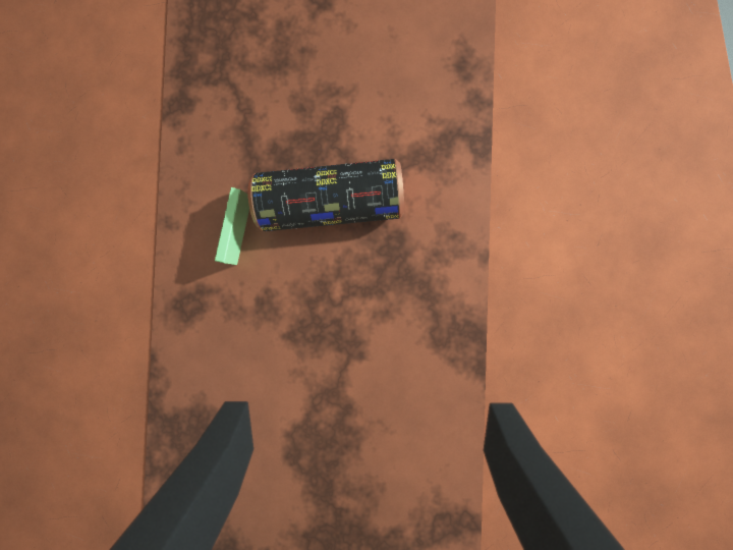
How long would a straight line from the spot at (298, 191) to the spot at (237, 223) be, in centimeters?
7.4

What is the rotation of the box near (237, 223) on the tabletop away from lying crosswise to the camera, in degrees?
78

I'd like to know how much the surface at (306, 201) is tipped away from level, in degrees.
19

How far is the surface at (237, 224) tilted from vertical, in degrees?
1

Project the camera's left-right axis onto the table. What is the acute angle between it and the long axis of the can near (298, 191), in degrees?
5

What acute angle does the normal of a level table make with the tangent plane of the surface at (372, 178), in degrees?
79

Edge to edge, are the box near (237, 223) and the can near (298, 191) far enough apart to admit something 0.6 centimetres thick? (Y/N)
Y.

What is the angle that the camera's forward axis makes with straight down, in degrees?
3

